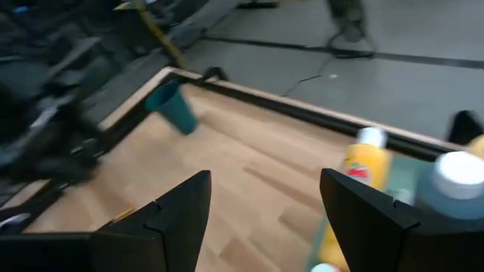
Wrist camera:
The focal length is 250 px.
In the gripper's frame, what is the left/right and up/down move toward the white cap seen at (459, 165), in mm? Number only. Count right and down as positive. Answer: +138, +24
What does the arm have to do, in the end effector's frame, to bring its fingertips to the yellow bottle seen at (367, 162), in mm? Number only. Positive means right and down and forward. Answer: +120, +66, +144
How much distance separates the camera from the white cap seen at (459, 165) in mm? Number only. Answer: 170
